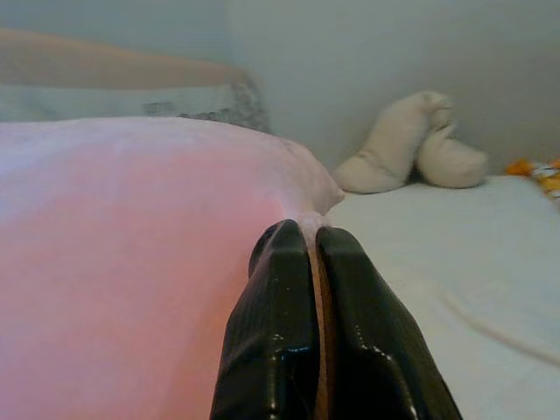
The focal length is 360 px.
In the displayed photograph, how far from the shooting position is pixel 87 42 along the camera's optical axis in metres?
0.791

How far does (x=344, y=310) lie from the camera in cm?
6.3

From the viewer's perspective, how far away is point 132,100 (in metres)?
0.819

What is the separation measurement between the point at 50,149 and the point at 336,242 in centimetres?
20.7

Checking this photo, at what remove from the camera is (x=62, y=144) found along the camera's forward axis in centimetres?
22.1

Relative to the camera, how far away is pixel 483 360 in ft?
1.406

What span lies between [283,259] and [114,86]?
2.839 feet

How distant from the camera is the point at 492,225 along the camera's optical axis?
0.817 metres

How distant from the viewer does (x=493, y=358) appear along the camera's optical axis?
1.410 feet

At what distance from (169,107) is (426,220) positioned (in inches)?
27.65

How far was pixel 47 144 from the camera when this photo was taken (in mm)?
220

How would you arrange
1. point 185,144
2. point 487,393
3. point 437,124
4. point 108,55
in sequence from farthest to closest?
point 437,124 > point 108,55 > point 487,393 > point 185,144

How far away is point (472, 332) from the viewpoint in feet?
1.568

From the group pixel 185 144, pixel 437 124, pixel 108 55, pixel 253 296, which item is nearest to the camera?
pixel 253 296

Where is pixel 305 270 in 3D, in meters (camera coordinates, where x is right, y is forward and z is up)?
(0.005, 0.071, -0.013)

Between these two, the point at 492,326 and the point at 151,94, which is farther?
the point at 151,94

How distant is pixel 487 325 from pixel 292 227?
0.508 m

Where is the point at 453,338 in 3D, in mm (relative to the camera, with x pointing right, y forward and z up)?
(231, 471, -176)

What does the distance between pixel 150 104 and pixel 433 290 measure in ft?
2.408

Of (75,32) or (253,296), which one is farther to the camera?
(75,32)

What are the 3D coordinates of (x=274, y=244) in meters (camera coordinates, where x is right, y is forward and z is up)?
(-0.001, 0.083, -0.009)

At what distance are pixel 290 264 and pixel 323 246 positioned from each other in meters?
0.015

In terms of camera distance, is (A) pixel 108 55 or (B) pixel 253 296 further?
(A) pixel 108 55
